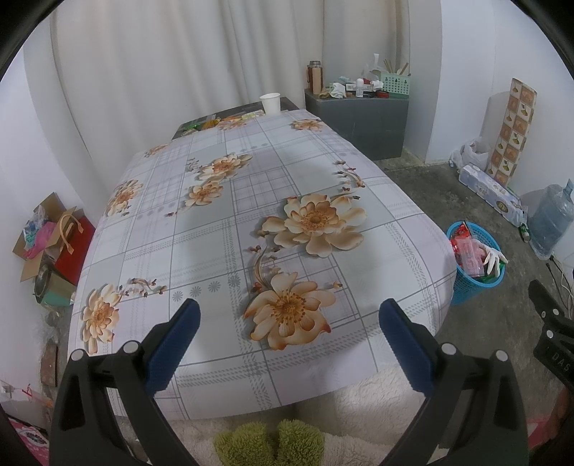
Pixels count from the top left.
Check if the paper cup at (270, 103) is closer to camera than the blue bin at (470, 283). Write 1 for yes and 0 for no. 0
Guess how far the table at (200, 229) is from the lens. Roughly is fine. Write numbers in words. Thirty-one centimetres.
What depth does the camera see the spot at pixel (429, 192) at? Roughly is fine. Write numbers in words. Ninety-seven centimetres.
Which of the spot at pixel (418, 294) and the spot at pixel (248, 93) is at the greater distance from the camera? The spot at pixel (248, 93).
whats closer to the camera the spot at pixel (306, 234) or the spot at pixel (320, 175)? The spot at pixel (306, 234).
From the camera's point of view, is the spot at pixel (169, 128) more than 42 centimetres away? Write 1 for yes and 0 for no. 1
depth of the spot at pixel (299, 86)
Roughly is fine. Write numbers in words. Ninety-four centimetres.
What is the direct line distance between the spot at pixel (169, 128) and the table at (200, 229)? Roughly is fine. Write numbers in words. One hundred one centimetres.
